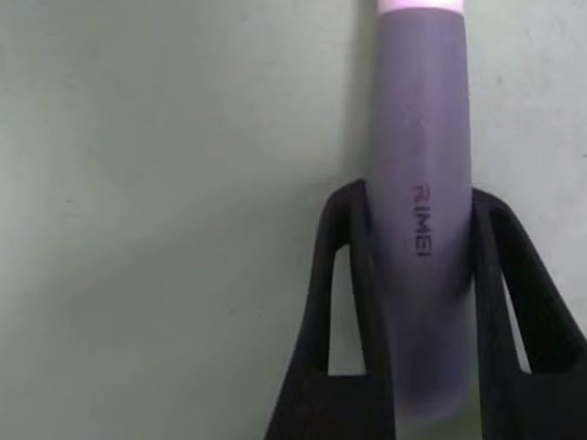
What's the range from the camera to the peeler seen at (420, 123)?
0.105 metres
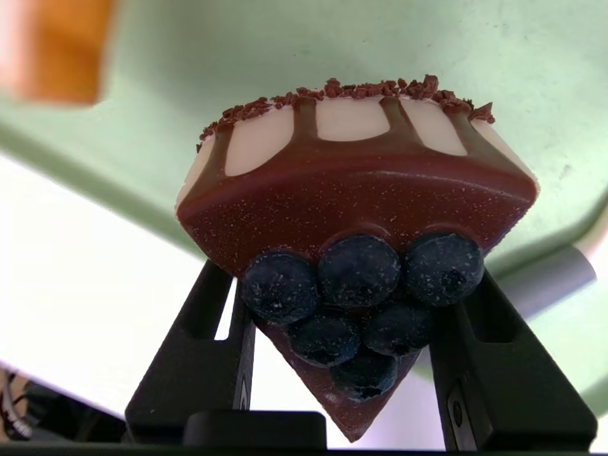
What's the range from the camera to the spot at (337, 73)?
0.159 metres
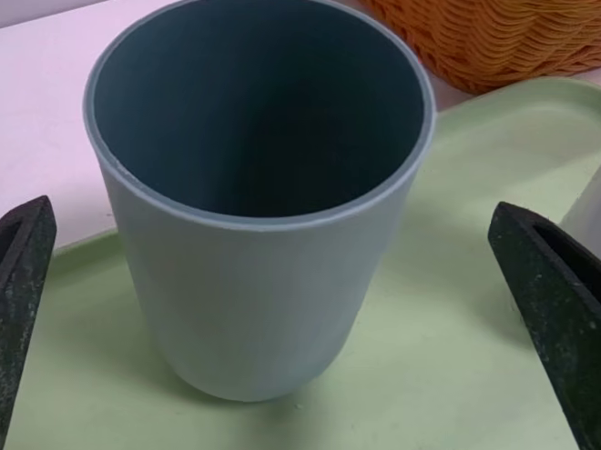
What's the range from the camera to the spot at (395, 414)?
0.194 metres
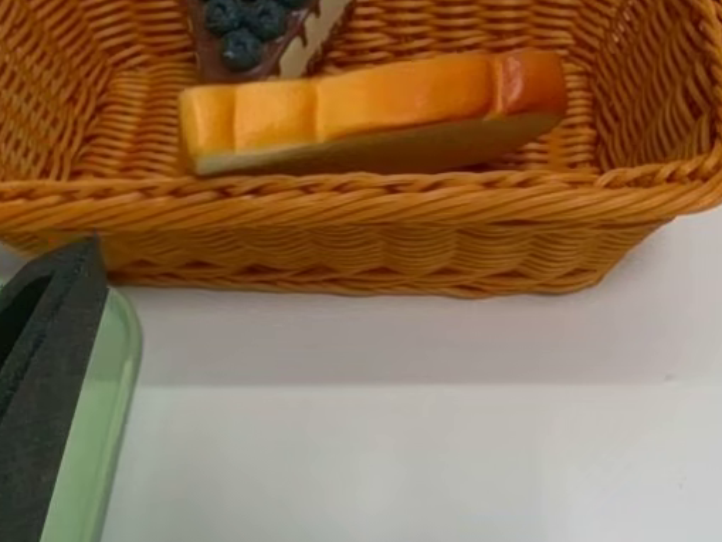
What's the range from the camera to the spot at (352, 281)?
0.355 metres
